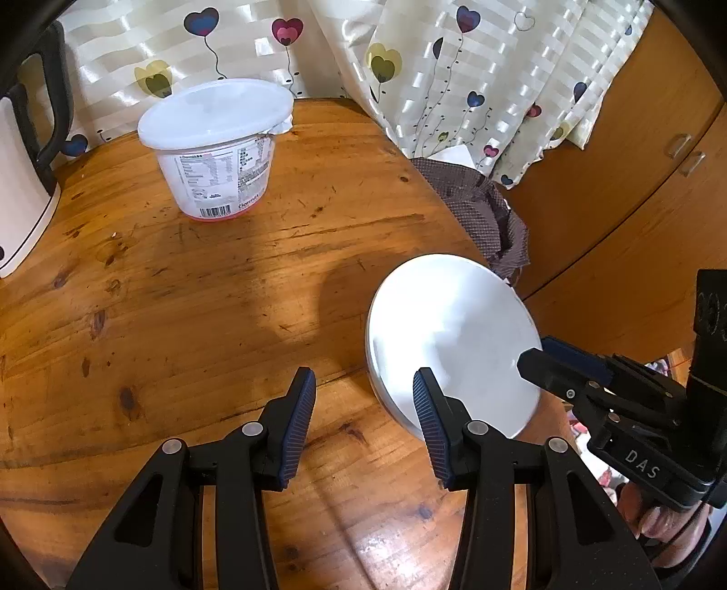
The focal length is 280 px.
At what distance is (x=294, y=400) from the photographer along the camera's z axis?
0.091m

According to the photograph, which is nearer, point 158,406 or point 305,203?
point 158,406

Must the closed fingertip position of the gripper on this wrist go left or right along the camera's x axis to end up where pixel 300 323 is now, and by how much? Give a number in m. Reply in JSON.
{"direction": "left", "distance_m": 0.041}

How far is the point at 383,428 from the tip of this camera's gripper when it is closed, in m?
0.059

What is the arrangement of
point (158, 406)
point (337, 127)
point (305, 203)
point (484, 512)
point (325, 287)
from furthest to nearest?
point (337, 127) → point (305, 203) → point (325, 287) → point (158, 406) → point (484, 512)

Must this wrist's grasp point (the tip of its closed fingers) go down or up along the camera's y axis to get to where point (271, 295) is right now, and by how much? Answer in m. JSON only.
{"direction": "up", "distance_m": 0.041}

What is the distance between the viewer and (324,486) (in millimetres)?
140

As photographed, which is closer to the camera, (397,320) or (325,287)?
(397,320)

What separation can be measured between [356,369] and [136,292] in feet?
0.567

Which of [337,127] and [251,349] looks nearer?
[251,349]

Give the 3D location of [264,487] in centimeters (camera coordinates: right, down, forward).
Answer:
(-2.7, 5.1, 6.2)

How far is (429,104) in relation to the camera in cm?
49.3

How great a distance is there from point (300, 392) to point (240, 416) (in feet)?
0.261

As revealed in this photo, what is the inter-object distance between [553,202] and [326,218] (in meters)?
0.767

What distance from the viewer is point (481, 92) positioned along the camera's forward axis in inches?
18.85

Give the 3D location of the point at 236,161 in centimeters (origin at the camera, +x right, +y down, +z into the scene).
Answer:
(-8.3, -9.5, 15.5)

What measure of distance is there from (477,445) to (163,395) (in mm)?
173

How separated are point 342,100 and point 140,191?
0.328m

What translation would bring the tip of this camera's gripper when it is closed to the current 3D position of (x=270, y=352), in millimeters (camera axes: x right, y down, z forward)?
(-57, -4, 38)

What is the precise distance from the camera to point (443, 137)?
61.4 centimetres

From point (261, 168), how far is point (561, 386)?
243 millimetres

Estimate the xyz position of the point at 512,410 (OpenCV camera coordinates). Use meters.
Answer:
(0.084, 0.060, 0.132)

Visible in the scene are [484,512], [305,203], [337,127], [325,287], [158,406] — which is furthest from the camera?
[337,127]

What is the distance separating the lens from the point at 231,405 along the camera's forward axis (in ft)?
0.485

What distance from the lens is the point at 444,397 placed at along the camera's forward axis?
3.58 inches

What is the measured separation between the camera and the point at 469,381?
0.161 m

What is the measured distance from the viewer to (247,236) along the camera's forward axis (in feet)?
0.663
